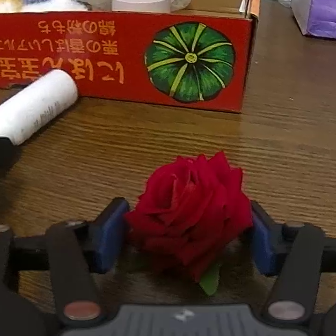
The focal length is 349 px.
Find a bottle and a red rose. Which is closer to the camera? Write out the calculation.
Bottle: pixel (31, 109), depth ≈ 20.9 cm
Red rose: pixel (193, 217), depth ≈ 11.9 cm
Depths: 11.9 < 20.9
Answer: red rose
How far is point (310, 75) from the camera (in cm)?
30.1
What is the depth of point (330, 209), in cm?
17.6
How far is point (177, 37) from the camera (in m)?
0.215
